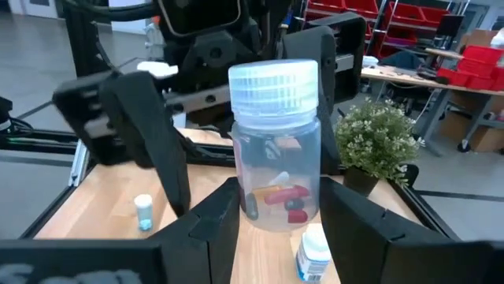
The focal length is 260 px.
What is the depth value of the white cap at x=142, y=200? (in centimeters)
41.4
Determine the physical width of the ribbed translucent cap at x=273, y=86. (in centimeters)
1.6
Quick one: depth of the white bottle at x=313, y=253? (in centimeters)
36.6
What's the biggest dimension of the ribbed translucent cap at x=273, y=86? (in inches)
1.1
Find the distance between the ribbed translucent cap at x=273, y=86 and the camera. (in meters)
0.076
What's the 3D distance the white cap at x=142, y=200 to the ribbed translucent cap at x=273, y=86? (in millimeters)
402
